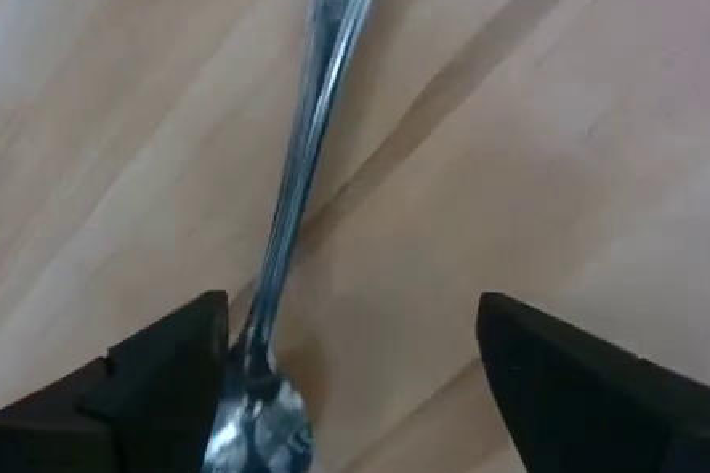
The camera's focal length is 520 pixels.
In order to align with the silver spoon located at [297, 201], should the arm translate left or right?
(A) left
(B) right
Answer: (A)
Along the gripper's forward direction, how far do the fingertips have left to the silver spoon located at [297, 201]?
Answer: 0.014 meters
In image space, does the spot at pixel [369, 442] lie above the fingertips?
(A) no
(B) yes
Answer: (A)
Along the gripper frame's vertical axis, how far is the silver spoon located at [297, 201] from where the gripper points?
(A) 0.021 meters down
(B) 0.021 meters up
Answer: (B)
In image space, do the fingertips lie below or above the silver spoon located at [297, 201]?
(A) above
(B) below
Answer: (B)
